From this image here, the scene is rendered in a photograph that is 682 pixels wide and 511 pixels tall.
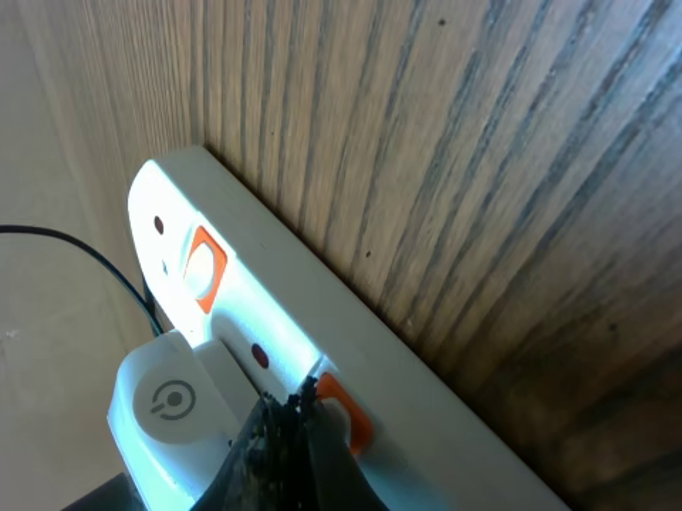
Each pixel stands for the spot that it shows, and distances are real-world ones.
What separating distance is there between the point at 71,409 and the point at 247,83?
0.698 meters

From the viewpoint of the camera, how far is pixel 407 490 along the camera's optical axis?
0.286 feet

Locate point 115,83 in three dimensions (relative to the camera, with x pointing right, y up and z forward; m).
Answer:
(-0.099, 0.076, 0.193)

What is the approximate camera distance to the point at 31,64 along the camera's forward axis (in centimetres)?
32.1

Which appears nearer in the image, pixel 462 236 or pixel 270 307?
pixel 462 236

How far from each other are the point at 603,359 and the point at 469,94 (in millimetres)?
44

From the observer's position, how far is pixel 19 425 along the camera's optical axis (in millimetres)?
586

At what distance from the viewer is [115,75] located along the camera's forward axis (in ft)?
0.621

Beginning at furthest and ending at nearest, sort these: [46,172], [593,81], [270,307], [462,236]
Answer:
1. [46,172]
2. [270,307]
3. [462,236]
4. [593,81]

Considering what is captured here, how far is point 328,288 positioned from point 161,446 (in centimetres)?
5.0

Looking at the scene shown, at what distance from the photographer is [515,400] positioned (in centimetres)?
8.7

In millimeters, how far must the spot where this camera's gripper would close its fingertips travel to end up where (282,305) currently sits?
26

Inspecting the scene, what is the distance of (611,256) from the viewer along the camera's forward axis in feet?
0.210

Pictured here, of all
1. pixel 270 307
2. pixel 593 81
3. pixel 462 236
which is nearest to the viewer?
pixel 593 81

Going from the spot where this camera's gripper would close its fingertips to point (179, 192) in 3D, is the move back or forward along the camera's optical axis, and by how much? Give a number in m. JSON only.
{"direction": "forward", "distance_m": 0.032}

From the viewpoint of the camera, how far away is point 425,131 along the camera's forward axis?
79mm

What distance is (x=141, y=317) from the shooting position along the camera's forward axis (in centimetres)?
38.3

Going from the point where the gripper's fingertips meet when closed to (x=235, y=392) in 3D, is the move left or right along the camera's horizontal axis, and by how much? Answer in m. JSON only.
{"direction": "left", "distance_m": 0.018}

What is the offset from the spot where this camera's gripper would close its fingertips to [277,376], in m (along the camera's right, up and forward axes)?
(-0.007, 0.006, 0.014)

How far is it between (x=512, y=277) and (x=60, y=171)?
16.78 inches

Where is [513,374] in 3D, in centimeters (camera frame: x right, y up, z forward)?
(3.1, -2.1, 8.5)

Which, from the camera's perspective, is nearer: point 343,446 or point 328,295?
point 343,446

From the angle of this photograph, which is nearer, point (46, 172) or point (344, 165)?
point (344, 165)

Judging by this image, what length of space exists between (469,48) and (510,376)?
0.184 ft

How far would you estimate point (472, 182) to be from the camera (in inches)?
2.99

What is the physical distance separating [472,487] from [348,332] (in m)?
0.037

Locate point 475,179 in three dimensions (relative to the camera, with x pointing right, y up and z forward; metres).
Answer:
(0.021, 0.012, 0.075)
